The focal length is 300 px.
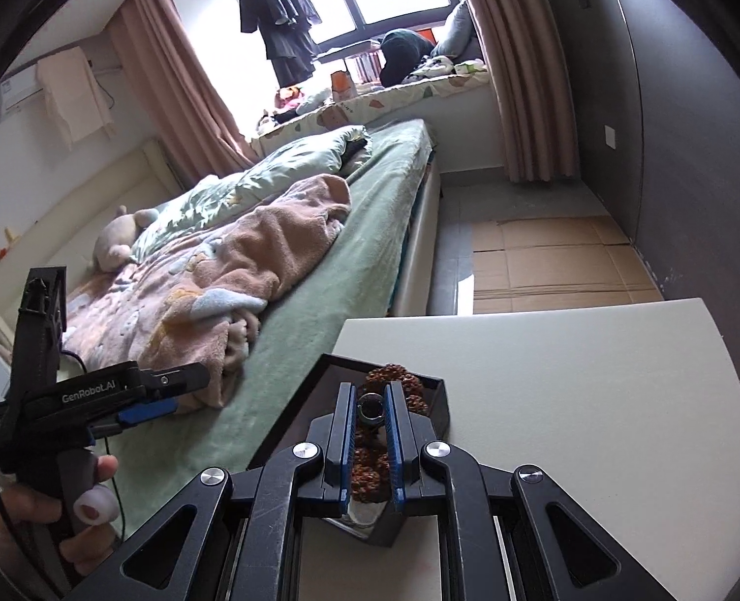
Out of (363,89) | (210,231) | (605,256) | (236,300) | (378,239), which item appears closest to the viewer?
(236,300)

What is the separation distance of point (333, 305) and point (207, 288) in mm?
176

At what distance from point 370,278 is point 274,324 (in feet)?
0.52

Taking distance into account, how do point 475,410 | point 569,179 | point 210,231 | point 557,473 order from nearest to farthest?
point 557,473
point 475,410
point 210,231
point 569,179

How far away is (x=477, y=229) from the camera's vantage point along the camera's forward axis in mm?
1228

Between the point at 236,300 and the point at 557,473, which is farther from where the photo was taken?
the point at 236,300

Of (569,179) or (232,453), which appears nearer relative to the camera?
(232,453)

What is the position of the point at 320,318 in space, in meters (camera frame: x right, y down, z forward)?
(-0.062, 0.023, 0.375)

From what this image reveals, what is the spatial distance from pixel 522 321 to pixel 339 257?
11.88 inches

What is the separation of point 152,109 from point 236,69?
0.68 meters

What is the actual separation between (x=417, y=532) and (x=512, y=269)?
3.193 ft

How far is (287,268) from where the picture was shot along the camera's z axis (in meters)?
0.44

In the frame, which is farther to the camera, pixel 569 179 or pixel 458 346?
pixel 569 179

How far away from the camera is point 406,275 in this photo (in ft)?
2.24

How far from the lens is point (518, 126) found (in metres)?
1.14

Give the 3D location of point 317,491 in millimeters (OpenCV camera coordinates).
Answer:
(-14, 50, 67)

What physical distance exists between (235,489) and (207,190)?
133.7cm

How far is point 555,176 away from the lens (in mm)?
1316

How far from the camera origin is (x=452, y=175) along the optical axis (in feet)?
5.13

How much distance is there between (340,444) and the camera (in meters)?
0.08

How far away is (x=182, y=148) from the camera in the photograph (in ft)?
5.50

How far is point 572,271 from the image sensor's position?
2.831 ft

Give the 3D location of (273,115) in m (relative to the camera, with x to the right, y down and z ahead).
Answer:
(-0.721, -1.412, 1.914)
